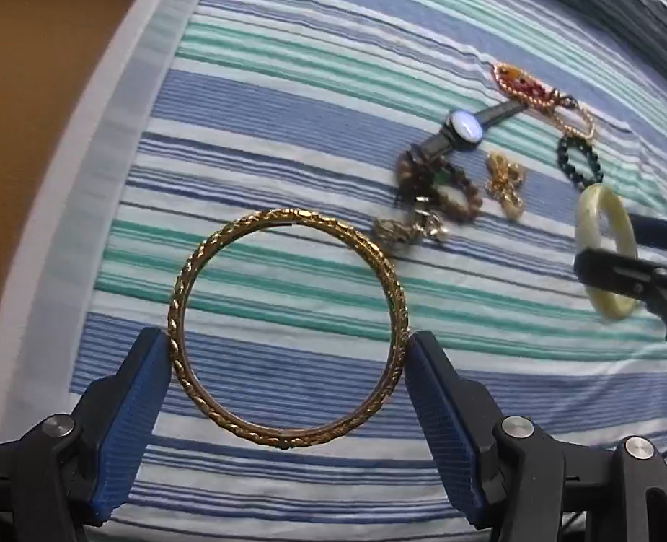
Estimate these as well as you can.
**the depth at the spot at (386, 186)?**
346 millimetres

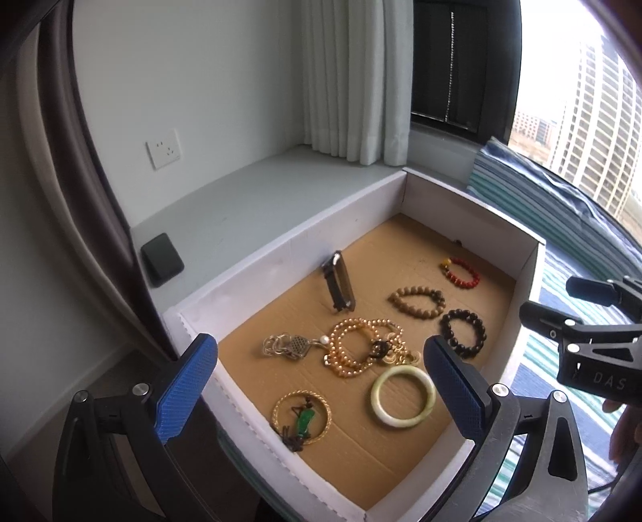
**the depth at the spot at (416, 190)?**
444 millimetres

